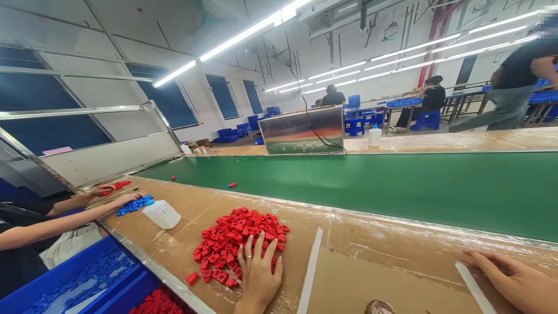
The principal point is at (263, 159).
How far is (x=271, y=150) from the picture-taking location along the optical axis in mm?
1223

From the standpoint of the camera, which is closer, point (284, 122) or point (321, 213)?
point (321, 213)

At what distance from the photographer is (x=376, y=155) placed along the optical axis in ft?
3.871

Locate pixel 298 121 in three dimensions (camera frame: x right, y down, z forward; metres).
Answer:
(0.249, -0.357, 0.978)

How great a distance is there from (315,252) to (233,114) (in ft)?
28.117

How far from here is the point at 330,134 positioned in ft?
3.111

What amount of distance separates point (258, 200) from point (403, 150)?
3.418ft

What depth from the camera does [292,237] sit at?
427 millimetres

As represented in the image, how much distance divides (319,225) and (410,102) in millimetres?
4215

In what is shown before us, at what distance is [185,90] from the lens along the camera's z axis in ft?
19.019

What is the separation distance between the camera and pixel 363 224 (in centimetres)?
42.6

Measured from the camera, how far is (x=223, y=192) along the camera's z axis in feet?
2.602

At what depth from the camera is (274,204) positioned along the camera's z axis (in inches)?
23.68

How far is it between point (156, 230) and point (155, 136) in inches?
144.94

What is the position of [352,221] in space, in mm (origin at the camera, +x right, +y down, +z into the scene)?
(284, 260, 440)

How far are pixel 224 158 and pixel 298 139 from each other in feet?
2.907

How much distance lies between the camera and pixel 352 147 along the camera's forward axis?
1060 mm

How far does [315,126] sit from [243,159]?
735 mm

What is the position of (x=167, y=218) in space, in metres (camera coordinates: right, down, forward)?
(-0.397, 0.321, 0.577)
